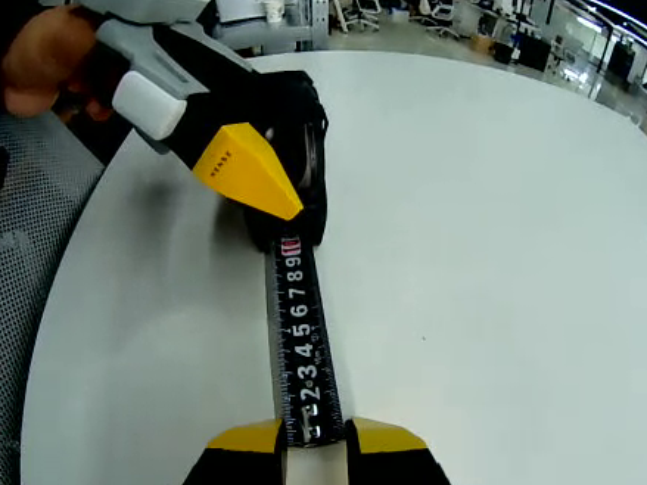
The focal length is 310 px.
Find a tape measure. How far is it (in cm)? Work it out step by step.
Position in the image: (304, 375)
Opposite edges: (271, 346), (325, 337)
Apparent size = √((325 - 271)² + (346 - 337)²) = 55 px
Real size ≈ 2.4 cm
Depth = focal length × real size / apparent size = 310 × 2.4 / 55 = 13.5 cm
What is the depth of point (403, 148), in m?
0.241
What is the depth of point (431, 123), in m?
0.270
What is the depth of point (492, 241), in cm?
18.1
